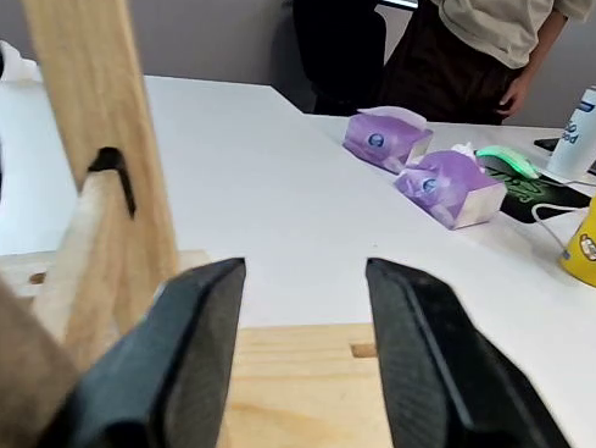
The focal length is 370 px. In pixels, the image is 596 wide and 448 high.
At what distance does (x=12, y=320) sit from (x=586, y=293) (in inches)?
20.60

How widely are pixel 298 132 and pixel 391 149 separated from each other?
17.1cm

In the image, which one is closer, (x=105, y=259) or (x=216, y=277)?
(x=216, y=277)

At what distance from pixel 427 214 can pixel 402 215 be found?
42mm

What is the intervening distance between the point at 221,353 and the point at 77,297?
0.144 feet

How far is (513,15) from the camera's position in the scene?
3.449ft

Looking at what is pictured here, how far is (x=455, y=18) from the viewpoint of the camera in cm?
106.7

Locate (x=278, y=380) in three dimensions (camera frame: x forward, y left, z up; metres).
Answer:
(0.214, 0.012, -0.093)

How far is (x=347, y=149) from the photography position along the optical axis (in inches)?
26.08

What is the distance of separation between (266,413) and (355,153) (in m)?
0.52

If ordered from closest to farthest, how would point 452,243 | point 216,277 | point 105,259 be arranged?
point 216,277, point 105,259, point 452,243

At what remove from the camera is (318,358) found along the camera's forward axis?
23.3cm

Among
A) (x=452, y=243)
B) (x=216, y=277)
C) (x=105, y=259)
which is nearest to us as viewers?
(x=216, y=277)

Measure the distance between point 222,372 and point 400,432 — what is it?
0.128 feet

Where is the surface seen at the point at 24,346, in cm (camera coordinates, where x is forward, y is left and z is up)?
(6.5, 5.0, -2.2)

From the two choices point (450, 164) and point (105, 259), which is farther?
point (450, 164)

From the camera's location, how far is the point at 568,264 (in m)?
0.46

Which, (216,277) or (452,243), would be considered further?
(452,243)

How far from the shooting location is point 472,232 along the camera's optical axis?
0.49 metres

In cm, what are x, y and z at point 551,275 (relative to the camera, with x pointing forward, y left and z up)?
(43.8, -30.0, -6.1)

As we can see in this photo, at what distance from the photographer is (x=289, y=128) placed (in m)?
0.69

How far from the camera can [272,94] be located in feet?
2.83

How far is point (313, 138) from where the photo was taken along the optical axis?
67.2 centimetres
